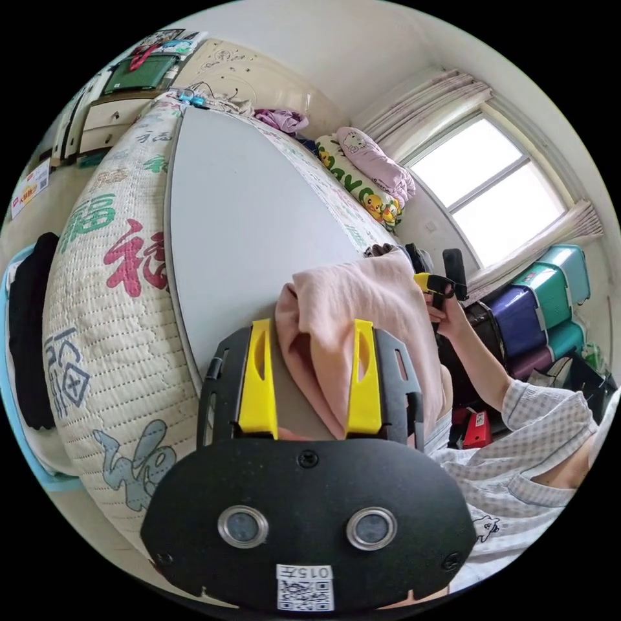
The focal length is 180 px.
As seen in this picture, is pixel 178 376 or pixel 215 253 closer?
pixel 178 376

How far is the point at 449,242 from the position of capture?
1422 millimetres

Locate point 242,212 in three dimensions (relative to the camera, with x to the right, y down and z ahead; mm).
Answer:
(-109, -162, 243)

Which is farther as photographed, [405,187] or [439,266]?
[439,266]

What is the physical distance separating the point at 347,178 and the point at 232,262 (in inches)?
58.38

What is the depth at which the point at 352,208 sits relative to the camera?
0.86m

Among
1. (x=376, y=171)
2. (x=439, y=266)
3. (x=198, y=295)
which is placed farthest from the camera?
(x=439, y=266)

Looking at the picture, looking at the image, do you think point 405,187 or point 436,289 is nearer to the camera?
point 436,289

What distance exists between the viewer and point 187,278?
15.2cm

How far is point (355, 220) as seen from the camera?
0.74 meters

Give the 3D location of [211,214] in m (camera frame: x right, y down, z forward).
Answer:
(-0.139, -0.141, 0.203)

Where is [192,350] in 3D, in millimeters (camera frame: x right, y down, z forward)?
(-100, 28, 129)

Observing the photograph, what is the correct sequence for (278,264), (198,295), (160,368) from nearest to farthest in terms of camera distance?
(160,368)
(198,295)
(278,264)

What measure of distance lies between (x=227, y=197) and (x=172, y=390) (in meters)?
0.28

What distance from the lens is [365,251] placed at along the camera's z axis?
58.1cm

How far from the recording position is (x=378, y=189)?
112.8cm

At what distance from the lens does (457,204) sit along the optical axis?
1372 mm

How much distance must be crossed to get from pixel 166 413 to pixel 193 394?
2.9 centimetres

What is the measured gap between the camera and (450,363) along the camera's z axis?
3.301ft

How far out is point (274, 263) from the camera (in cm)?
23.5

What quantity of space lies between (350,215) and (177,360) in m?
0.84

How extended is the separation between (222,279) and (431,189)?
2437 millimetres
